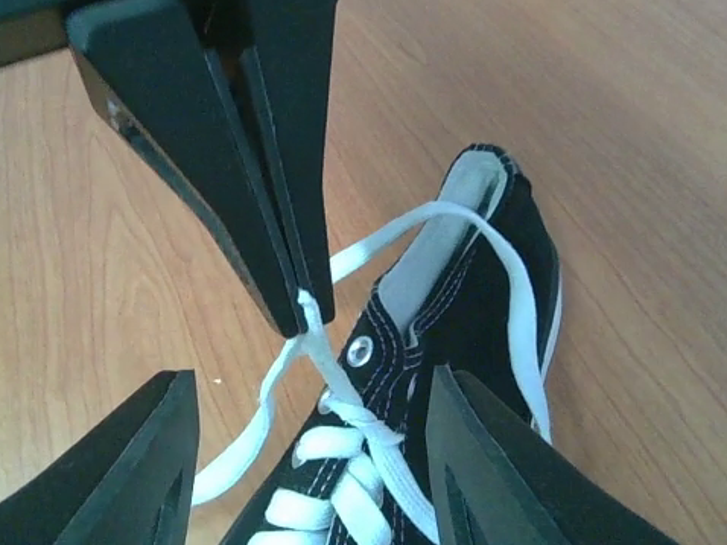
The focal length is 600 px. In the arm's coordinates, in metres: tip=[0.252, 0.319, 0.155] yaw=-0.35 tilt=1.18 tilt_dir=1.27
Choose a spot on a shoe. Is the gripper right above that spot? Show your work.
Shoe: pixel (464, 302)
Spot straight below the gripper: (350, 534)
Offset right in the image ≈ 0.043 m
Offset up in the image ≈ 0.077 m
Image right, in the arm's axes = (cos(yaw), sin(yaw)) = (cos(-0.35), sin(-0.35)) = (0.939, -0.343)
Image up, in the arm's axes = (-sin(yaw), cos(yaw)) = (0.343, 0.939)
Move = offset right × image right + offset up × image up = 0.043 × (0.939, -0.343) + 0.077 × (0.343, 0.939) = (0.067, 0.058) m
Target = tip + move = (0.252, 0.319) + (0.067, 0.058) = (0.319, 0.377) m
Length of the move = √(0.067² + 0.058²) = 0.089 m
Lined up (within 0.02 m)? 0.089 ≥ 0.02, so no
